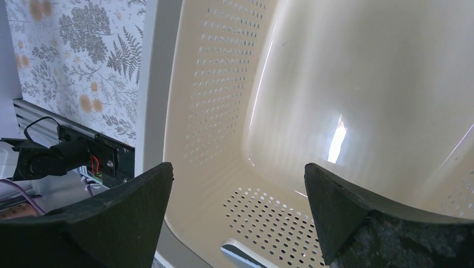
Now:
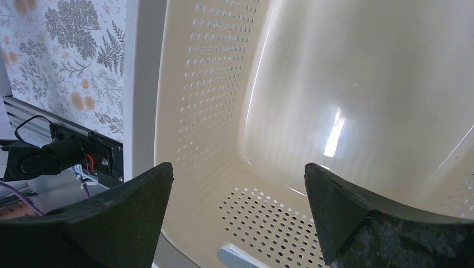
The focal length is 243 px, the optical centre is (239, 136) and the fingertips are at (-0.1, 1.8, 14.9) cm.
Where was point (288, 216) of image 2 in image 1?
[291, 216]
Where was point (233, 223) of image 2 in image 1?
[237, 220]
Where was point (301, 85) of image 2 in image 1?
[304, 88]
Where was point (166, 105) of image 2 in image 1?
[177, 101]
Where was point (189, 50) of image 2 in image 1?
[200, 49]
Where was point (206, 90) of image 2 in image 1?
[214, 90]
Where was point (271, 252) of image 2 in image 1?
[274, 249]
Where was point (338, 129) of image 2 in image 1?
[340, 132]
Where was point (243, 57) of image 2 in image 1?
[249, 61]
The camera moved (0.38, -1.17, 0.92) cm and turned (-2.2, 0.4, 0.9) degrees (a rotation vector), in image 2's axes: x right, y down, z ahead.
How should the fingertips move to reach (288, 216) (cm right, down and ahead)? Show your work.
Match in image 1: (291, 216)
Lens distortion: small
Corrected for the turn = (291, 216) rotated by (2.2, -0.4, -0.9) degrees = (290, 205)
Parallax in y = 205 − 216 = -11 px
Pixels from centre = 205 − 136 = 69 px
Depth = (focal length × move down − pixels from centre × move ahead) ÷ parallax = (243 × (-1.17) − 69 × 0.92) ÷ (-11) = (-284.31 − 63.48) ÷ (-11) = -347.79 ÷ (-11) = 31.6 cm
Right of the camera = (x − centre x) × depth ÷ focal length = (288 − 239) × 31.6 ÷ 243 = 6.4 cm
Down from the camera = (y − centre y) × depth ÷ focal length = (216 − 136) × 31.6 ÷ 243 = 10.4 cm
Offset = (right, down, depth) − fingertips = (6.4, 10.4, 31.6) − (-0.1, 1.8, 14.9) = (6.5, 8.6, 16.7) cm
Would the fingertips close on that exact spot? no
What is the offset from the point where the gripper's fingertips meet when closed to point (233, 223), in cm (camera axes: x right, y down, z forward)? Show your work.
Match in image 1: (237, 220)
Lens distortion: small
Corrected for the turn = (237, 220) rotated by (2.2, -0.4, -0.9) degrees = (237, 210)
Parallax in y = 210 − 223 = -13 px
Pixels from centre = 210 − 136 = 74 px
Depth = (focal length × move down − pixels from centre × move ahead) ÷ parallax = (243 × (-1.17) − 74 × 0.92) ÷ (-13) = (-284.31 − 68.08) ÷ (-13) = -352.39 ÷ (-13) = 27.1 cm
Right of the camera = (x − centre x) × depth ÷ focal length = (233 − 239) × 27.1 ÷ 243 = -0.7 cm
Down from the camera = (y − centre y) × depth ÷ focal length = (223 − 136) × 27.1 ÷ 243 = 9.7 cm
Offset = (right, down, depth) − fingertips = (-0.7, 9.7, 27.1) − (-0.1, 1.8, 14.9) = (-0.6, 7.9, 12.2) cm
Would the fingertips close on that exact spot? no
